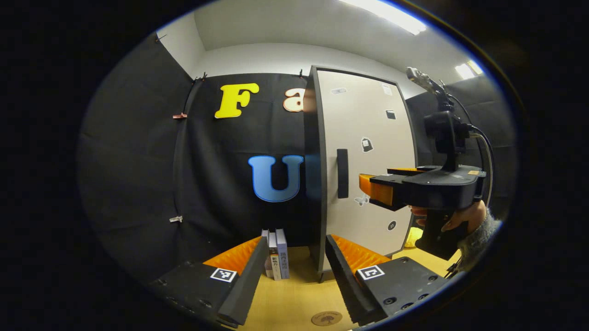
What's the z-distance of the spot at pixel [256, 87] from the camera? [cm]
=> 88.8 centimeters.
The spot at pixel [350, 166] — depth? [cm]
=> 41.0 centimeters.
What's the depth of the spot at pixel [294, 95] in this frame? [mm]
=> 933 millimeters.
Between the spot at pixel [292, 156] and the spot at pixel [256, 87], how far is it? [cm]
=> 62.9 centimeters.
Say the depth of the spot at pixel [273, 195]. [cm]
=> 83.2 centimeters.
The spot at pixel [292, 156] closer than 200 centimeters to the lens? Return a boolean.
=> True
